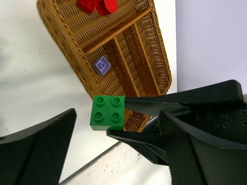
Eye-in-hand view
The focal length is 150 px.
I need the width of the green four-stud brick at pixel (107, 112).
1.3in
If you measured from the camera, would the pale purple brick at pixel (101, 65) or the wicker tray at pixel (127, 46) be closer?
the pale purple brick
